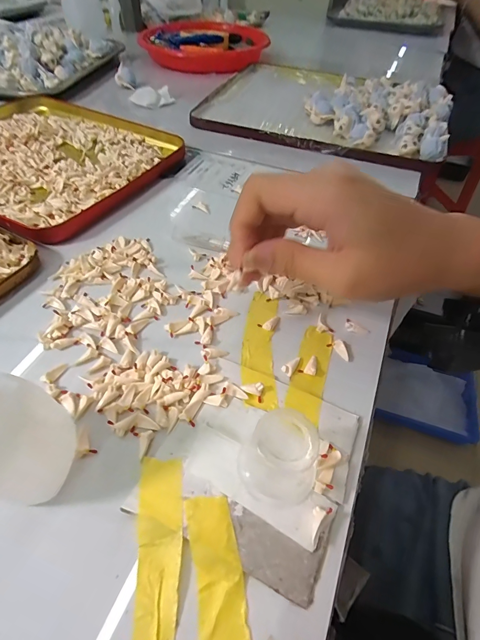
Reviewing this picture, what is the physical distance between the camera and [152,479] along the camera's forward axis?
0.169 m

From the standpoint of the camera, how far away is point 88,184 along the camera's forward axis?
327mm

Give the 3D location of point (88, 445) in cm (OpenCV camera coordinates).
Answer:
(-7.9, 6.5, 18.1)

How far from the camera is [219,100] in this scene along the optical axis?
487mm

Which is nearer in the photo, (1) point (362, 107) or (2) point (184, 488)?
(2) point (184, 488)

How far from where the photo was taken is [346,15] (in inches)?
31.49

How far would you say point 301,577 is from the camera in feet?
0.486

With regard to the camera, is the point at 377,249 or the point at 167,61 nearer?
the point at 377,249

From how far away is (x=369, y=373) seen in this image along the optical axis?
0.711ft

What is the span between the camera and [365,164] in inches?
15.16

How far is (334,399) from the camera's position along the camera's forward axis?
0.202 metres

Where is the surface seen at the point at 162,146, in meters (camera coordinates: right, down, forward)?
(-0.088, -0.195, 0.392)

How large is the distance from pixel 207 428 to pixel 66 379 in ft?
0.297

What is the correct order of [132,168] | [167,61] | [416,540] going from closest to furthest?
[416,540] < [132,168] < [167,61]

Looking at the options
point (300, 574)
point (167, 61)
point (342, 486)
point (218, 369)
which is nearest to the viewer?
point (300, 574)

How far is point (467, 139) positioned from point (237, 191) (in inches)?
50.68

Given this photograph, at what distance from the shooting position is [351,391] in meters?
0.207

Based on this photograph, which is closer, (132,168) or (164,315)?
(164,315)

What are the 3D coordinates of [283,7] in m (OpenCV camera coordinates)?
(0.129, -0.931, 1.038)

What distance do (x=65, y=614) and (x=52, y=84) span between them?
58.4cm

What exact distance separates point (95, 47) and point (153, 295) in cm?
51.4

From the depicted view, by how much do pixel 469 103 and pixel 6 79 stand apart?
123.2 centimetres

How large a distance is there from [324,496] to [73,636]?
0.116 metres
